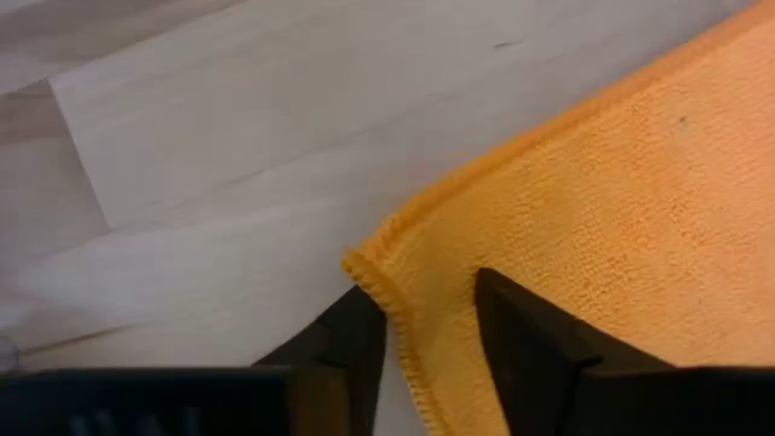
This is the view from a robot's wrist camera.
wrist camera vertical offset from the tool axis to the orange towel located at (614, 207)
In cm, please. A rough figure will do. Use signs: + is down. -2
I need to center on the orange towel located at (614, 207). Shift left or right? right
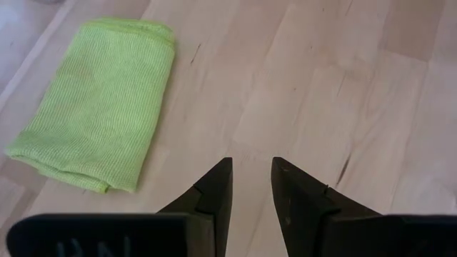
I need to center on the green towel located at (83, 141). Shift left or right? left
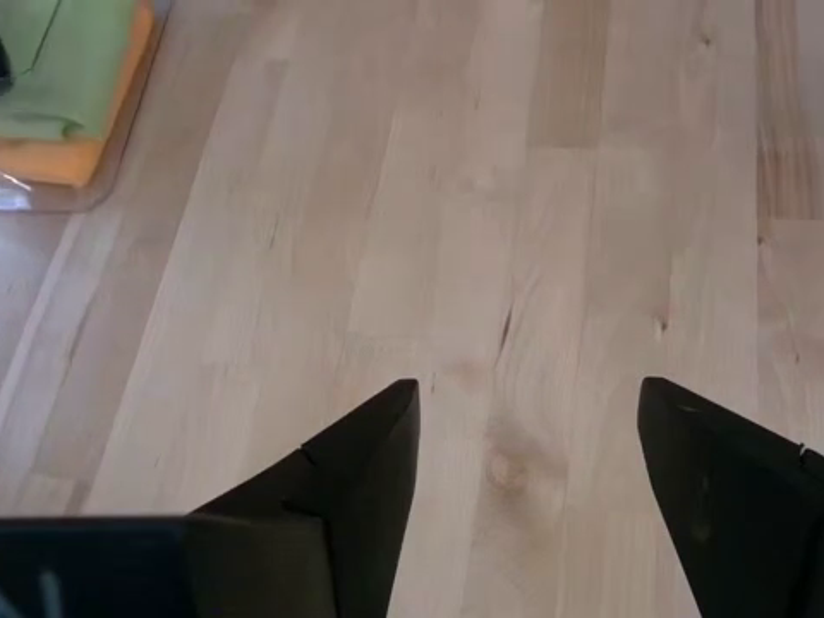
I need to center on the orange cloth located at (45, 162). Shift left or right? left
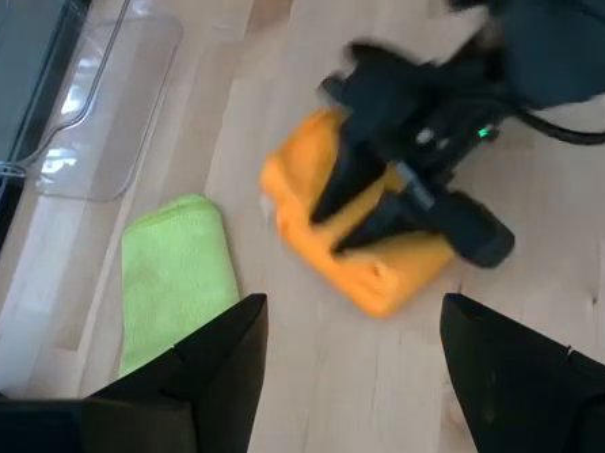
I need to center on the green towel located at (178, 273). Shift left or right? left
